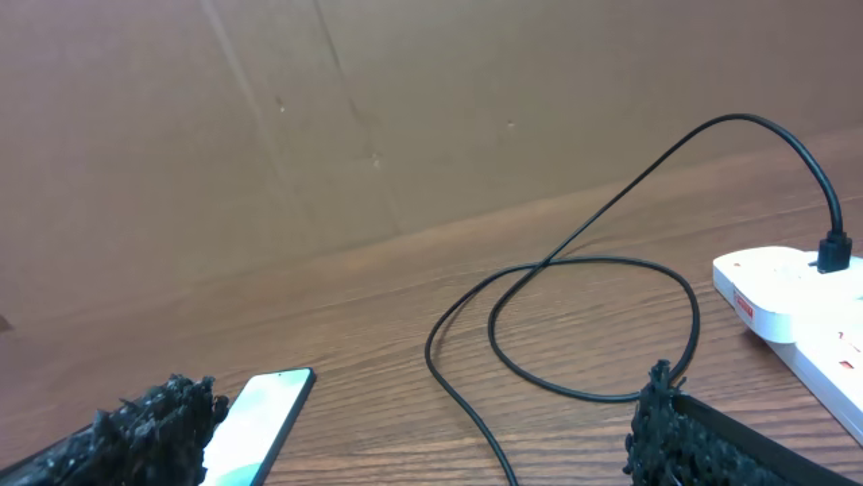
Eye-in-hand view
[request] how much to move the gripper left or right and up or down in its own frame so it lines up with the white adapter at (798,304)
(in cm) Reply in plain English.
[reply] Aligning the claw with the white adapter at (798,304) in the end effector's frame takes 21.4cm right and 6.7cm down.
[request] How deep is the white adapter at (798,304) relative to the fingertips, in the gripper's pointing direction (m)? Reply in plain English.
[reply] The approach depth from the fingertips to the white adapter at (798,304) is about 0.143m.
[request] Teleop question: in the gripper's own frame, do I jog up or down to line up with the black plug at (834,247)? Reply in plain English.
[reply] In gripper coordinates, the vertical direction toward the black plug at (834,247) is down.
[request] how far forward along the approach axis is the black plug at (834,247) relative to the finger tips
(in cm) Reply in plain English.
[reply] Depth-wise, along the approach, the black plug at (834,247) lies in front of the fingers by 15.7cm.
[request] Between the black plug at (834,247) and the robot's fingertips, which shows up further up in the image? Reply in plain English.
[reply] The black plug at (834,247) is further up in the image.
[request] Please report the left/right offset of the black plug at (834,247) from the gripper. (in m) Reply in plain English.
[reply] Taken left-right from the claw, the black plug at (834,247) is located 0.234m right.
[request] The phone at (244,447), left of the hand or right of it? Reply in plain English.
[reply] Compared with the jaws, the phone at (244,447) is off to the left.
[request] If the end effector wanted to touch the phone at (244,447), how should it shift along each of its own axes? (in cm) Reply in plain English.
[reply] Measured from the fingertips in the end effector's frame, the phone at (244,447) lies 15.0cm left, 22.9cm down and 18.0cm forward.
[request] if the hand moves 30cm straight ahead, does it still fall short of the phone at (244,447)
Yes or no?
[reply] No
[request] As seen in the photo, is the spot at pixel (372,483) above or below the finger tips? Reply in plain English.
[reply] In the photo, the spot at pixel (372,483) is below the finger tips.
